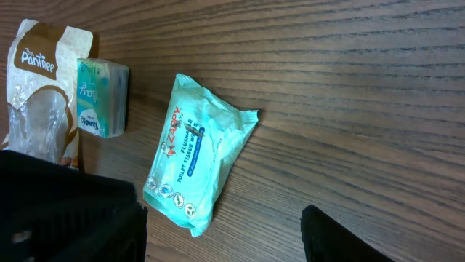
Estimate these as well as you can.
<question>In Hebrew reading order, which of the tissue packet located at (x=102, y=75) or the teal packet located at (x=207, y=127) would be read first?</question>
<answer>The teal packet</answer>
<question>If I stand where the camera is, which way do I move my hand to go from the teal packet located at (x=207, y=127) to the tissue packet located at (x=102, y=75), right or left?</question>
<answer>Left</answer>
